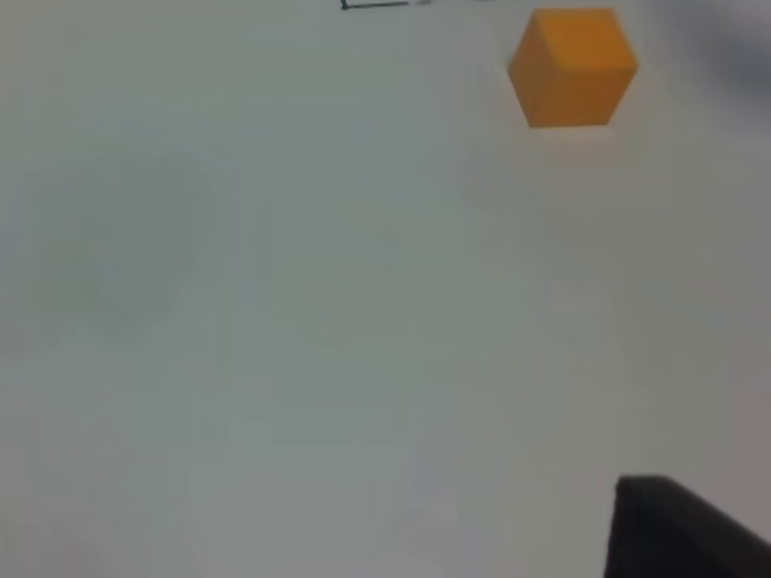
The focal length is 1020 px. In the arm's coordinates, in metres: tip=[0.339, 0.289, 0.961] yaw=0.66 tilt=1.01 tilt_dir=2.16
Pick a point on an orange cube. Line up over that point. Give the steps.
Orange cube: at (573, 66)
Going straight down, the gripper lands: below the picture
Offset right in the picture ≈ 0.169 m
Offset up in the picture ≈ 0.288 m
Picture right, in the arm's axes = (cos(yaw), sin(yaw)) = (cos(0.66), sin(0.66)) = (0.790, 0.613)
Picture up, in the arm's axes = (-sin(yaw), cos(yaw)) = (-0.613, 0.790)
Move = offset right × picture right + offset up × picture up = 0.169 × (0.790, 0.613) + 0.288 × (-0.613, 0.790) = (-0.043, 0.331) m
Goal = tip + move = (0.339, 0.289) + (-0.043, 0.331) = (0.296, 0.620) m
Distance to move = √((-0.043)² + 0.331²) = 0.334 m
Lined up before the move (within 0.02 m)? 0.334 ≥ 0.02, so no
